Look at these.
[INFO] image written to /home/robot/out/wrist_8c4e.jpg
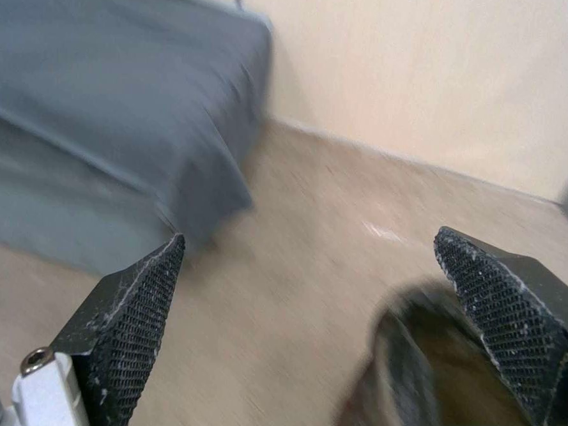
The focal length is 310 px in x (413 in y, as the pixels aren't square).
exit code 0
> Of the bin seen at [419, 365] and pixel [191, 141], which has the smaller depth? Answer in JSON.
{"value": "bin seen at [419, 365]"}
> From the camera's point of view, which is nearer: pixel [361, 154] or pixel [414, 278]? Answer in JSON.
{"value": "pixel [414, 278]"}
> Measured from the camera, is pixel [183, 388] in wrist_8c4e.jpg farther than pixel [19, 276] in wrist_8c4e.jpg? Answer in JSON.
{"value": false}
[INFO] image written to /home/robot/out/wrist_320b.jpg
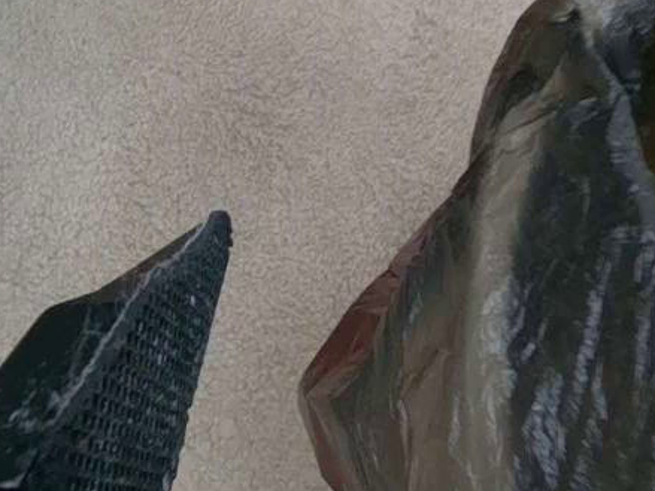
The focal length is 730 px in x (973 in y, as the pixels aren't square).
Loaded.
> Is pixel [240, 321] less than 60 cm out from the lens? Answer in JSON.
{"value": true}
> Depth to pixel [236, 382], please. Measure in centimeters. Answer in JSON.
{"value_cm": 39.7}
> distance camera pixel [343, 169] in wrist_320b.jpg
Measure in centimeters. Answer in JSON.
{"value_cm": 44.5}
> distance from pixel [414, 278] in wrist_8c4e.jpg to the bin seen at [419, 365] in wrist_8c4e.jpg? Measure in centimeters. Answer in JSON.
{"value_cm": 54.2}
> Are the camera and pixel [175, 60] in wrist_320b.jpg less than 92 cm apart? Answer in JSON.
{"value": true}
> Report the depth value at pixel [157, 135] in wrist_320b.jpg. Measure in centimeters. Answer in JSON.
{"value_cm": 43.0}
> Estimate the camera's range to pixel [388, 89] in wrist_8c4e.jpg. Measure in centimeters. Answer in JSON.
{"value_cm": 113.9}
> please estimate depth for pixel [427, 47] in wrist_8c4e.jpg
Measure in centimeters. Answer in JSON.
{"value_cm": 105.7}
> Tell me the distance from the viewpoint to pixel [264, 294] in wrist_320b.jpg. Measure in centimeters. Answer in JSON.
{"value_cm": 41.4}
